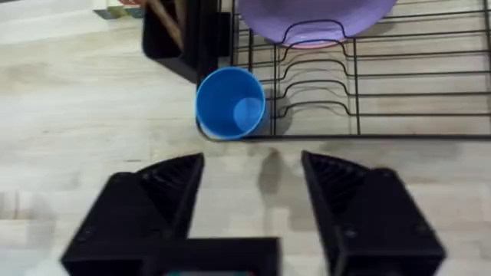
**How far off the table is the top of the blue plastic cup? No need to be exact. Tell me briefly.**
It reaches 0.12 meters.

